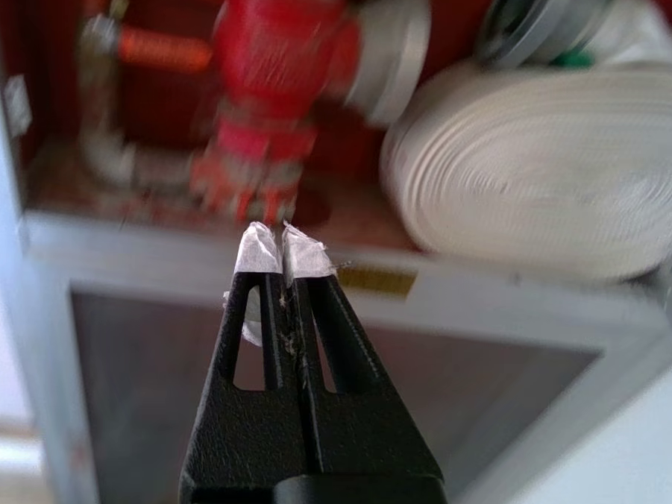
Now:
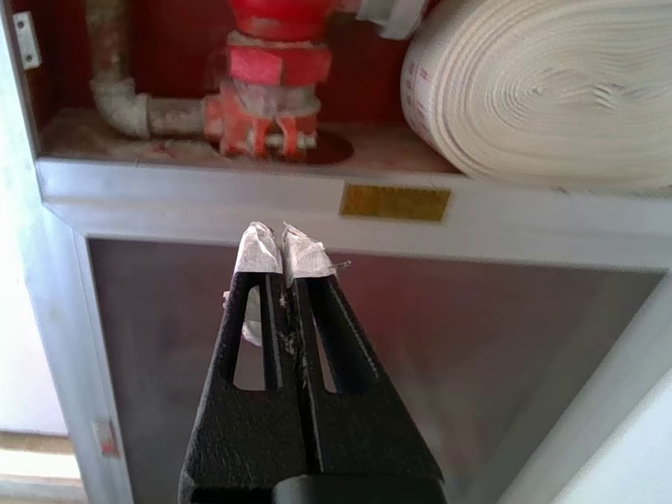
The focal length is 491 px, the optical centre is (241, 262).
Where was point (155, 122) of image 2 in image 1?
[141, 175]
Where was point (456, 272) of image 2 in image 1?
[416, 337]
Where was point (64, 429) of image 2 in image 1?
[33, 421]
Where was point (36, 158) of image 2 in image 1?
[22, 212]
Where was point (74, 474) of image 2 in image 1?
[41, 466]
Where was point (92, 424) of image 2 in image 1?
[63, 436]
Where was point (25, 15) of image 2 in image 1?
[19, 77]
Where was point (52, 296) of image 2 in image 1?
[31, 330]
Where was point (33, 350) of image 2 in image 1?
[6, 349]
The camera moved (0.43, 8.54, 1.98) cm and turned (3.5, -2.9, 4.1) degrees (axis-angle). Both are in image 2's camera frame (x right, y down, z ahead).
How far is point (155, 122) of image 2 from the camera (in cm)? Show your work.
Match in image 1: (141, 175)
Lens distortion: small
With the camera's turn undone = (141, 175) rotated by (-3.5, 2.9, -4.1) degrees = (163, 213)
Shift in y = 213 - 122 = 91 px
Pixels from centre = 213 - 262 = -49 px
Depth = (focal length × move down - pixels from centre × move ahead) / shift = (491 × 8.54 - (-49) × 1.98) / 91 = (4193.14 - (-97.02)) / 91 = 4290.16 / 91 = 47.1 cm
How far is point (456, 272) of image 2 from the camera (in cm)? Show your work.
Match in image 1: (416, 337)
Lens distortion: small
With the camera's turn undone = (416, 337) rotated by (-3.5, 2.9, -4.1) degrees = (453, 356)
Shift in y = 356 - 272 = 84 px
Pixels from centre = 356 - 262 = 94 px
Depth = (focal length × move down - pixels from centre × move ahead) / shift = (491 × 8.54 - 94 × 1.98) / 84 = (4193.14 - 186.12) / 84 = 4007.02 / 84 = 47.7 cm
